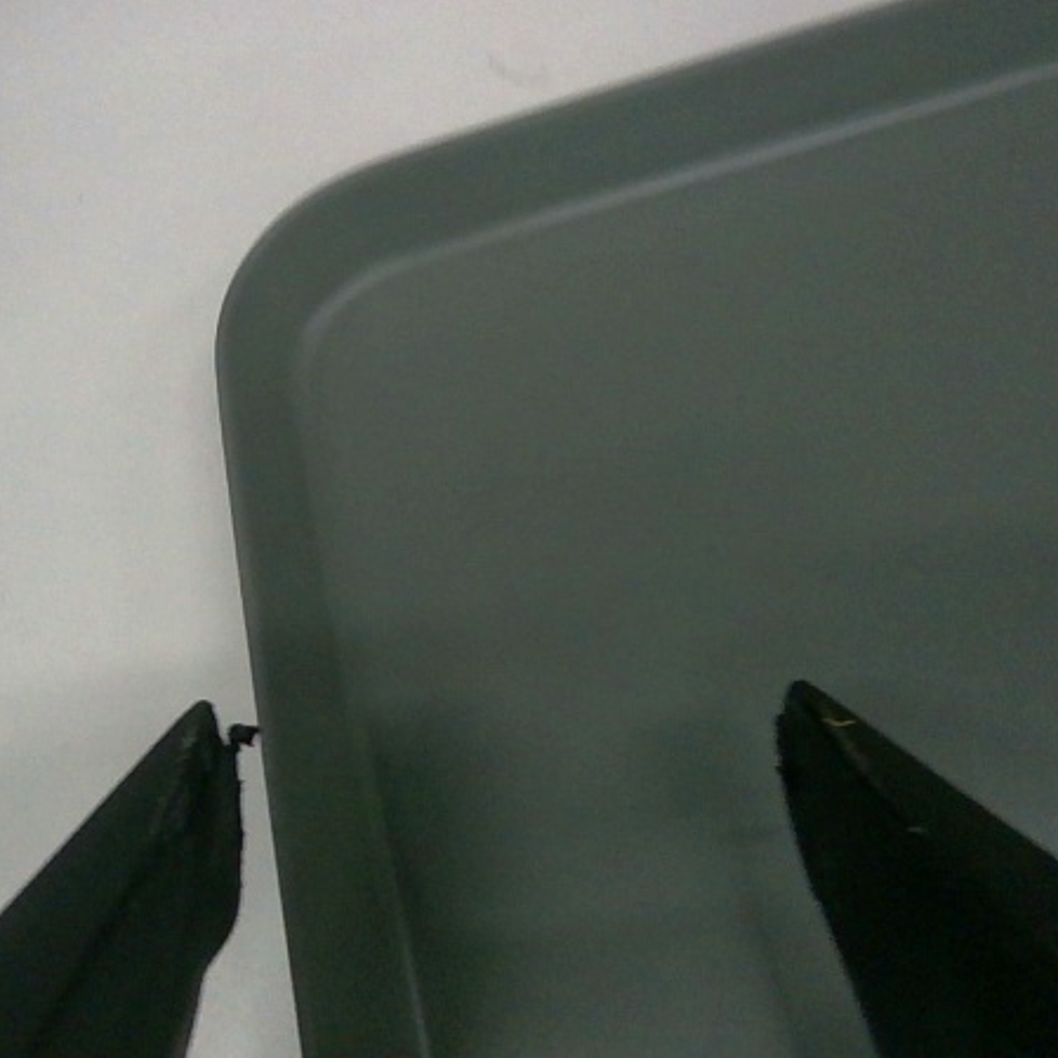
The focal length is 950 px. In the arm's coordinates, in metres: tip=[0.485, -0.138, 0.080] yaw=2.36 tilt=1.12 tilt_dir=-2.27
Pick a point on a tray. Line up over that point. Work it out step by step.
Tray: at (686, 392)
Going straight down, the gripper lands at: (517, 806)
Offset right in the image ≈ 0.034 m
Offset up in the image ≈ 0.064 m
Image right, in the arm's axes = (cos(yaw), sin(yaw)) = (cos(2.36), sin(2.36)) = (-0.710, 0.704)
Image up, in the arm's axes = (-sin(yaw), cos(yaw)) = (-0.704, -0.710)
Move = offset right * image right + offset up * image up = 0.034 * (-0.710, 0.704) + 0.064 * (-0.704, -0.710) = (-0.069, -0.022) m
New position = tip + move = (0.485, -0.138) + (-0.069, -0.022) = (0.416, -0.160) m
Length of the move = sqrt((-0.069)^2 + (-0.022)^2) = 0.072 m
Lined up already (within 0.02 m)? 0.072 >= 0.02, so no
